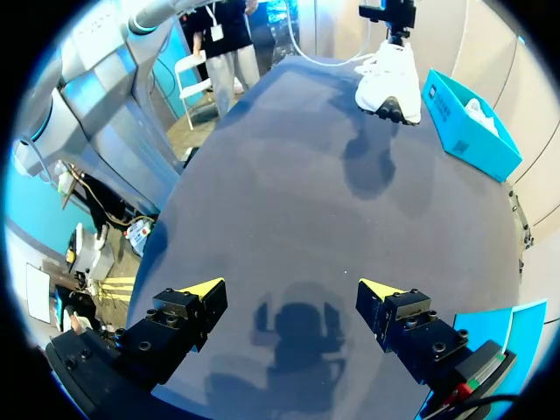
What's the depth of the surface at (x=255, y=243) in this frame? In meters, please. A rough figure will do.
0.30 meters

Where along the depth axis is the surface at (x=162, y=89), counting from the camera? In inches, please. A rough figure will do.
56 inches

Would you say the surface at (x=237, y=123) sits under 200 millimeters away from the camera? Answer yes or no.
No

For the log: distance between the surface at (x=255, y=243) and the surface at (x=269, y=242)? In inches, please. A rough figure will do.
1 inch

